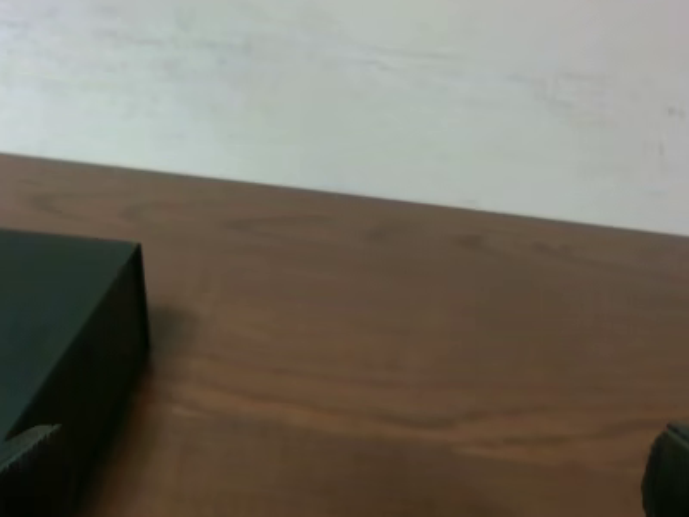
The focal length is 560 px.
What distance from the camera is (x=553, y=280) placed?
0.501 meters

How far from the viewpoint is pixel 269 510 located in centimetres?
27.4

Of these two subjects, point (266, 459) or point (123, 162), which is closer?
point (266, 459)

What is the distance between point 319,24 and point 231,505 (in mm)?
420

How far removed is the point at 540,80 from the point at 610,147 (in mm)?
103

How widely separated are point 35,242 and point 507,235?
0.429 m

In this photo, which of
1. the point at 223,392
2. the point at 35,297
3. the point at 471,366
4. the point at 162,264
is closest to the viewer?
the point at 35,297

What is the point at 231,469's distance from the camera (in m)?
0.291

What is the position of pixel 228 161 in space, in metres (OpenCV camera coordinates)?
(-0.123, -0.103, 0.591)

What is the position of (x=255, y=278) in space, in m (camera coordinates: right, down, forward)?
(-0.072, 0.016, 0.453)

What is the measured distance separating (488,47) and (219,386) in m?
0.388

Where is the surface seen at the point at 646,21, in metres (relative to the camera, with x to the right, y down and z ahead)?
(0.270, -0.212, 0.506)

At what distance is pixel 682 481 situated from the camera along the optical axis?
0.264 ft

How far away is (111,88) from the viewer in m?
0.563

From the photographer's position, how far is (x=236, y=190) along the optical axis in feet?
1.953

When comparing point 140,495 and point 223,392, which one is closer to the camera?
point 140,495

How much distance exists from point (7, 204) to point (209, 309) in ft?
0.850

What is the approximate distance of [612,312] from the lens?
1.529 ft

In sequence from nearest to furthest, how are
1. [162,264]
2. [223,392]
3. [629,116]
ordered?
[223,392], [162,264], [629,116]

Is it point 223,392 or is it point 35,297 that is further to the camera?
point 223,392

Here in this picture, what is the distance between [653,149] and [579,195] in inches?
3.17

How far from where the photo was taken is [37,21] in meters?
0.536

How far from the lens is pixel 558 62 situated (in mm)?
525
